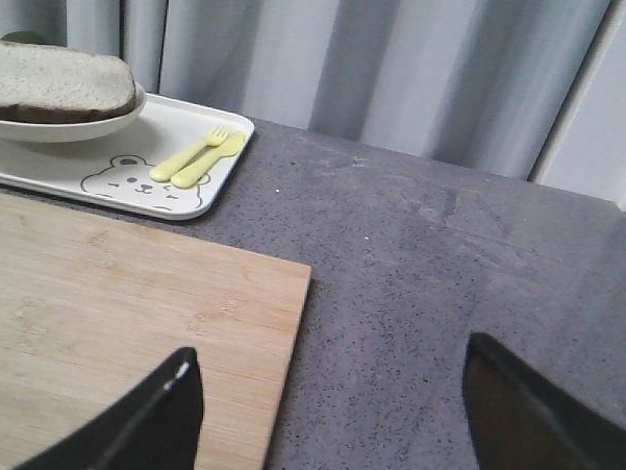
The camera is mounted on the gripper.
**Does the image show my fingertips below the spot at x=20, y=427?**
No.

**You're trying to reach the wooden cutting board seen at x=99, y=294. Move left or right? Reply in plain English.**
The lateral correction needed for the wooden cutting board is to the left.

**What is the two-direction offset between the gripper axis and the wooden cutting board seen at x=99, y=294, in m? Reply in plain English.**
The sideways and vertical offset from the gripper's axis to the wooden cutting board seen at x=99, y=294 is 0.164 meters left and 0.093 meters down.

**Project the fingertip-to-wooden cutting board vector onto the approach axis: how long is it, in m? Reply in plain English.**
For the fingertips to be even with the wooden cutting board, the arm must advance 0.226 meters.

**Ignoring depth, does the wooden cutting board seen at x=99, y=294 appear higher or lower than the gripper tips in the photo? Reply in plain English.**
The wooden cutting board seen at x=99, y=294 is higher in the photo.

